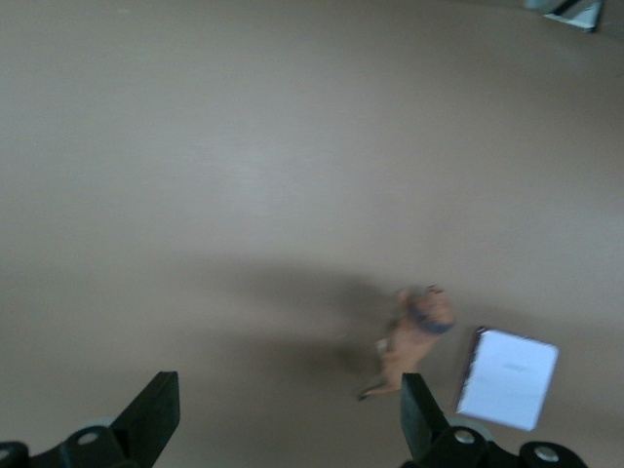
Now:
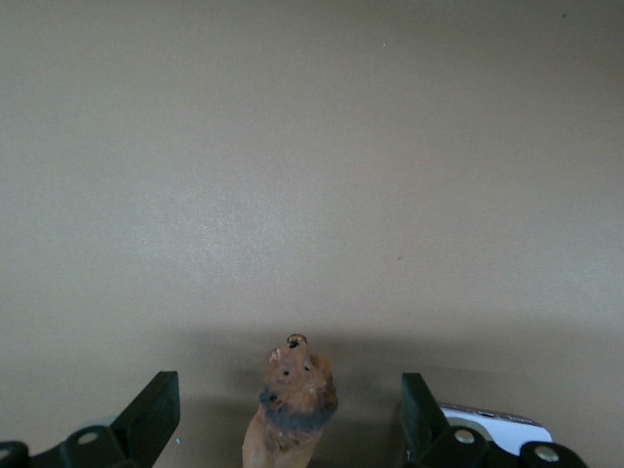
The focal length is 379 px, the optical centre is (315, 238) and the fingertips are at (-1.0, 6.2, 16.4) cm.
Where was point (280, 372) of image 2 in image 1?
[427, 305]
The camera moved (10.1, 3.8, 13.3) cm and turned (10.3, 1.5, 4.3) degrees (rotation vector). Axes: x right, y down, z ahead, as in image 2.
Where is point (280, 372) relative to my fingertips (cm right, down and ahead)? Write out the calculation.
Match in image 1: (427, 305)
Lens distortion: small
Without the rotation = (427, 305) rotated by (-10.3, -1.5, -4.3) degrees = (429, 369)
Parallax in x = 429 - 280 = 149 px
Pixels from centre = 429 - 315 = 114 px
Depth = (focal length * move right - pixels from centre * move ahead) / parallax = (379 * 10.1 - 114 * 13.3) / 149 = (3827.9 - 1516.2) / 149 = 2311.7 / 149 = 15.5 cm
Right of the camera = (x - centre x) * depth / focal length = (280 - 315) * 15.5 / 379 = -1.4 cm
Down from the camera = (y - centre y) * depth / focal length = (372 - 238) * 15.5 / 379 = 5.5 cm
From the fingertips = (right, down, depth) - fingertips = (-1.4, 5.5, 15.5) - (-1.0, 6.2, 16.4) = (-0.4, -0.7, -0.9) cm
Between the fingers? yes
